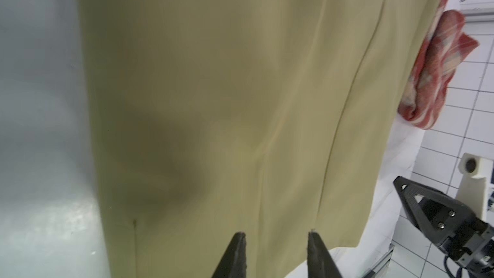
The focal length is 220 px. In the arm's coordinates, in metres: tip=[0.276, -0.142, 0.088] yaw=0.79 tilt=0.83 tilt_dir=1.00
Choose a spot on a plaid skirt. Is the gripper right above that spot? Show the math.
Plaid skirt: at (431, 68)
Going straight down, the gripper lands at: (191, 178)
Error right in the picture ≈ 0.431 m
Error up in the picture ≈ 0.035 m
Picture right, in the arm's axes = (cos(yaw), sin(yaw)) = (cos(0.79), sin(0.79)) = (0.704, 0.710)
Picture up, in the arm's axes = (-sin(yaw), cos(yaw)) = (-0.710, 0.704)
Move = error right * picture right + error up * picture up = 0.431 * (0.704, 0.710) + 0.035 * (-0.710, 0.704) = (0.279, 0.331) m
New position = tip + move = (0.276, -0.142) + (0.279, 0.331) = (0.555, 0.189) m
Distance to move = sqrt(0.279^2 + 0.331^2) = 0.433 m
Lined up (within 0.02 m)? 0.433 >= 0.02, so no
